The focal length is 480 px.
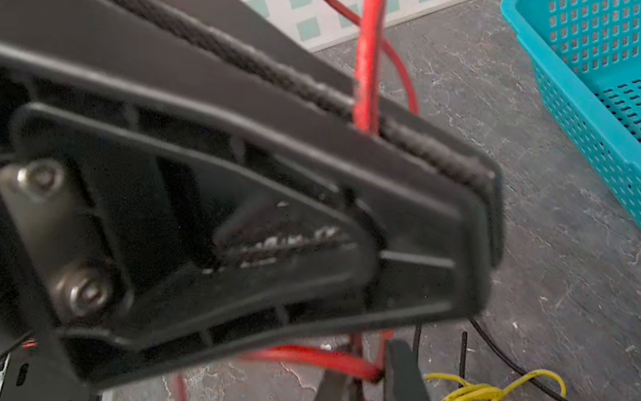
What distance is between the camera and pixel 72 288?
0.091 metres

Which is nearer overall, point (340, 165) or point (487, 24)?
point (340, 165)

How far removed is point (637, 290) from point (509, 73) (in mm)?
239

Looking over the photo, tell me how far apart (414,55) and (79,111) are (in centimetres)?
51.1

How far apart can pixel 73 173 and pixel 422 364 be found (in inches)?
11.72

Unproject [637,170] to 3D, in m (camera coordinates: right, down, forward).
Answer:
(0.181, -0.016, 0.258)

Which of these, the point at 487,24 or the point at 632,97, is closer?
the point at 632,97

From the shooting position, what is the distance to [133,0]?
80 millimetres

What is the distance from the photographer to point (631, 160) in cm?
26.1

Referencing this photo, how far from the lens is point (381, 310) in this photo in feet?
0.229

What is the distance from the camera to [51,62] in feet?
0.217

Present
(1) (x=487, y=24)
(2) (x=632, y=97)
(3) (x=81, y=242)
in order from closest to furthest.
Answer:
(3) (x=81, y=242), (2) (x=632, y=97), (1) (x=487, y=24)

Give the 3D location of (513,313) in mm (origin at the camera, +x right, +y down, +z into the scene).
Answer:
(134, 71, 341)

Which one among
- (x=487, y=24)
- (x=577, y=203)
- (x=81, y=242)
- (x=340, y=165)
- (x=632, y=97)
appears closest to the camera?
(x=340, y=165)

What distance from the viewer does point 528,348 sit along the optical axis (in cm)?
32.6

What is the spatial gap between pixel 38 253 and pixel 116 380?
0.028 m

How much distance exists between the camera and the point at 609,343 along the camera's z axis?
31.2 cm

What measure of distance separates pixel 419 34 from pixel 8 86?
0.539m

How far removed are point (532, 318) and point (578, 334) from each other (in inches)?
1.16

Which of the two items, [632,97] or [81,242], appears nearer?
[81,242]

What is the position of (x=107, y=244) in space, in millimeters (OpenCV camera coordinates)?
(-38, 6, 95)

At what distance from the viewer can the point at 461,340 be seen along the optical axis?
1.121 ft

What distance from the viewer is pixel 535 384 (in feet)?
1.024
